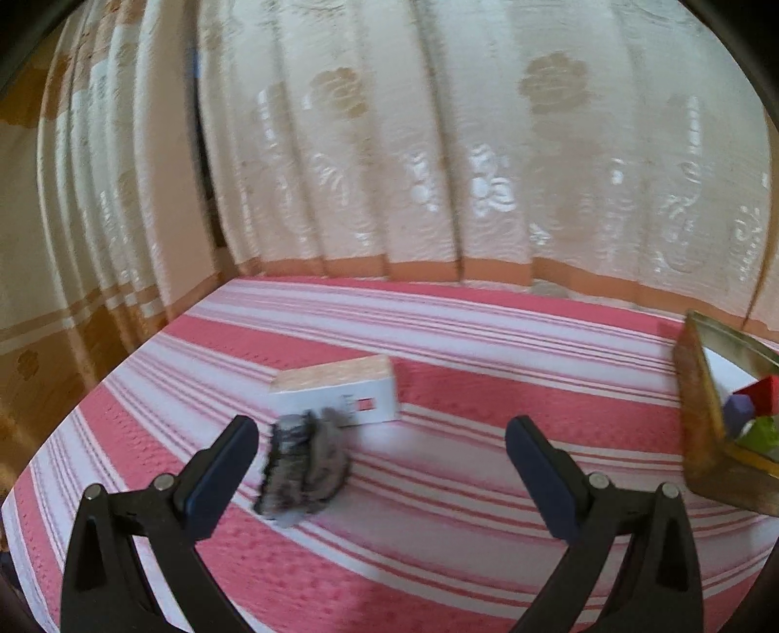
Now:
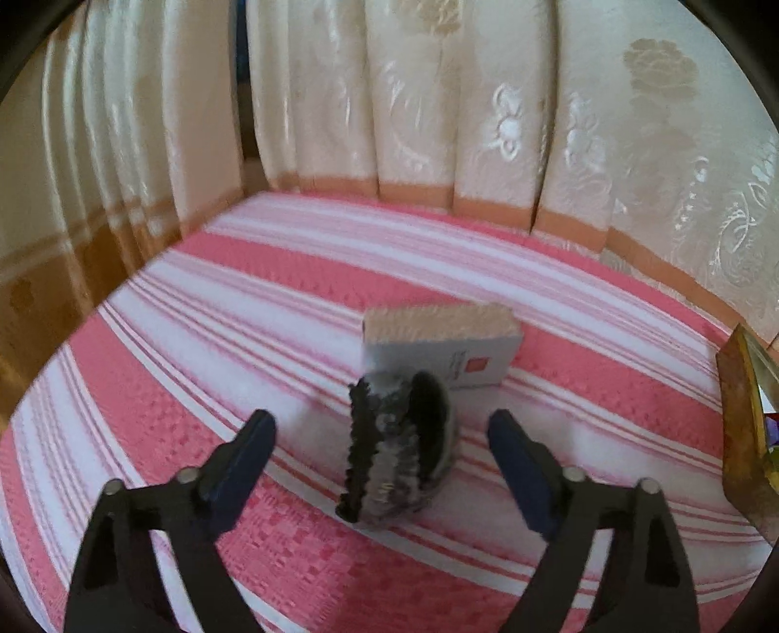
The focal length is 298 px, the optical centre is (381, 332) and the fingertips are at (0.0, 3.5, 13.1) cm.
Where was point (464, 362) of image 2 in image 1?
[354, 403]
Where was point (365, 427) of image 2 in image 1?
[274, 451]
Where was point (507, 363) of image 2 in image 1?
[396, 401]
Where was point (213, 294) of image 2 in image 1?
[189, 367]
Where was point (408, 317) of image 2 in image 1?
[308, 373]
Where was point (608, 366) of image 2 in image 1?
[519, 391]
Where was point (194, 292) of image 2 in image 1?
[175, 365]
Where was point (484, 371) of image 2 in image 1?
[375, 409]
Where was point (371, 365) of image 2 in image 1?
[285, 410]
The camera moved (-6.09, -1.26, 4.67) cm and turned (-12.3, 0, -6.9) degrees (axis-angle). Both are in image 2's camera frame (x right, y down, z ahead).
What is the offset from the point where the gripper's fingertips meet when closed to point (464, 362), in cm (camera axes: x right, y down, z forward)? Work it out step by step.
Same point in image 1: (354, 403)
Lens distortion: small
Corrected for the turn = (354, 403) rotated by (12.3, 0, 6.9) degrees = (350, 334)
Parallax in x = 350 - 464 = -114 px
Pixels from centre = 350 - 381 = -31 px
Depth = (focal length * move right - pixels from centre * move ahead) / parallax = (298 * (-6.09) - (-31) * 4.67) / (-114) = (-1814.82 - (-144.77)) / (-114) = -1670.05 / (-114) = 14.6 cm
Right of the camera = (x - centre x) * depth / focal length = (464 - 381) * 14.6 / 298 = 4.1 cm
Down from the camera = (y - centre y) * depth / focal length = (362 - 332) * 14.6 / 298 = 1.5 cm
From the fingertips = (right, down, depth) - fingertips = (4.1, 1.5, 14.6) - (0.0, 3.5, 13.1) = (4.1, -2.0, 1.5) cm
Between the fingers? no
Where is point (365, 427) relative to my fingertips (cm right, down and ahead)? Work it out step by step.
Same point in image 1: (274, 451)
Lens distortion: too large to triangulate
Depth: about 11.5 cm
Right of the camera = (x - centre x) * depth / focal length = (365 - 381) * 11.5 / 298 = -0.6 cm
Down from the camera = (y - centre y) * depth / focal length = (427 - 332) * 11.5 / 298 = 3.7 cm
From the fingertips = (right, down, depth) - fingertips = (-0.6, 3.7, 11.5) - (0.0, 3.5, 13.1) = (-0.6, 0.2, -1.6) cm
Between the fingers? yes
